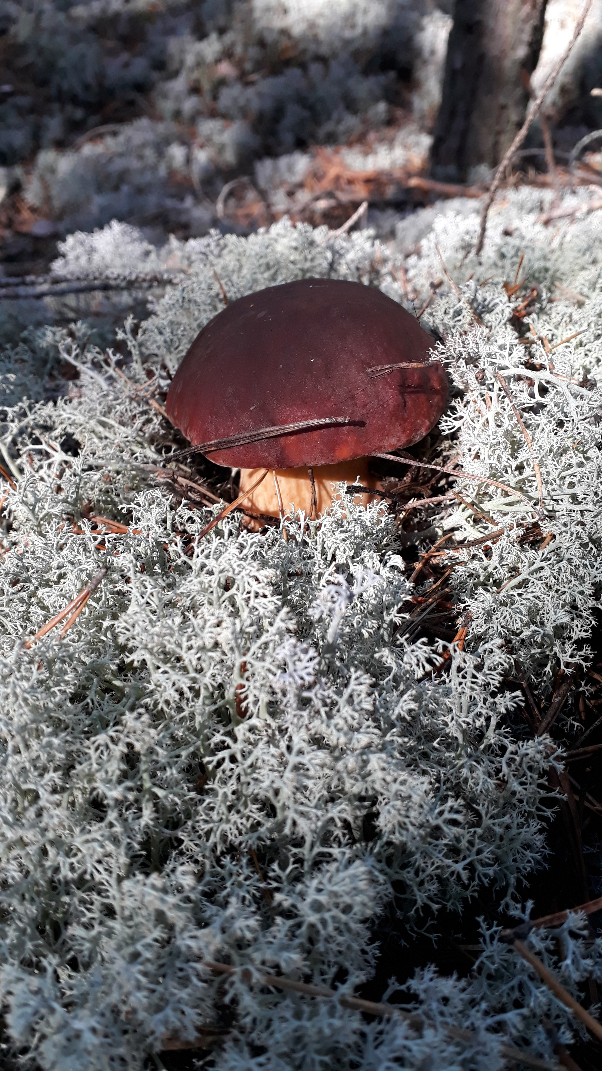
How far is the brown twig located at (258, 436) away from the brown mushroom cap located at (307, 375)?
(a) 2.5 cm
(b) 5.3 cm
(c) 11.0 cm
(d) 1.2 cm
a
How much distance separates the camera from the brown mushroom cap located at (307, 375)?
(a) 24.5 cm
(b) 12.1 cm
a
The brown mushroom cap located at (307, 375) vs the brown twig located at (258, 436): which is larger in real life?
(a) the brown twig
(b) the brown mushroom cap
b
